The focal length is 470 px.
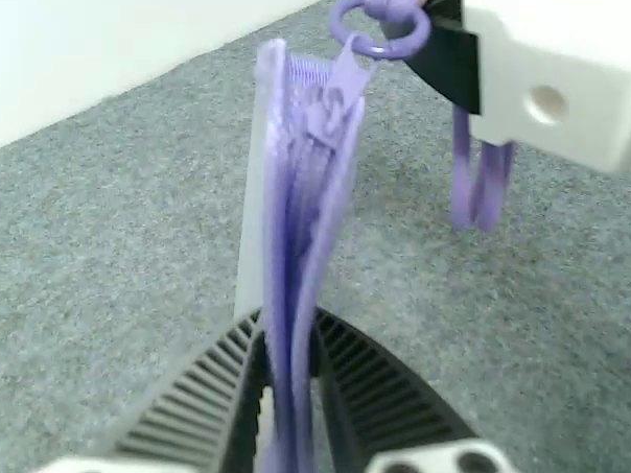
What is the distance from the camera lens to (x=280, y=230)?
11.1 centimetres

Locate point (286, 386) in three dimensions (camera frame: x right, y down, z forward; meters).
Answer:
(-0.007, 0.035, 0.109)

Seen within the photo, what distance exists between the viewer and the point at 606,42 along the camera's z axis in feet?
0.312

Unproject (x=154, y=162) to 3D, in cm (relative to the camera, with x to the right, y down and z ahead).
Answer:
(-14.1, -6.5, 41.5)

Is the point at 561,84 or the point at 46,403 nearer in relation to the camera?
the point at 561,84

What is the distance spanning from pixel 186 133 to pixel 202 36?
0.442ft

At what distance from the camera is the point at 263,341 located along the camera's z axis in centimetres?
11.3

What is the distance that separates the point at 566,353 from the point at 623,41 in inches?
10.26

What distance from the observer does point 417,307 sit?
1.071 feet

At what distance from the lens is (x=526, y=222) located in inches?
14.65

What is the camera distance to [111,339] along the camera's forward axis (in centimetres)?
31.2

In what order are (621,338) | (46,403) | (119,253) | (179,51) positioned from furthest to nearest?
(179,51)
(119,253)
(621,338)
(46,403)

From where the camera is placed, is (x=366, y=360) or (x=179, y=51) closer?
(x=366, y=360)

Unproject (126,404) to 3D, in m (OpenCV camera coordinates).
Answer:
(-0.114, 0.102, 0.286)

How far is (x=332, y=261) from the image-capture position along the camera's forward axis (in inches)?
13.79

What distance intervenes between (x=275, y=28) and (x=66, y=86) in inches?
9.30

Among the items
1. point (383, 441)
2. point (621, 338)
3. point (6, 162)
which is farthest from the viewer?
point (6, 162)

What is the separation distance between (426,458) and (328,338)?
46mm

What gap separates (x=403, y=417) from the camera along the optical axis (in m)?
0.088

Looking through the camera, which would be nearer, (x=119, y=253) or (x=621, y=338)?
(x=621, y=338)

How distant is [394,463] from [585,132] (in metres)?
0.082

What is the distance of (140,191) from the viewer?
39.4 centimetres

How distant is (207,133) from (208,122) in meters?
0.015
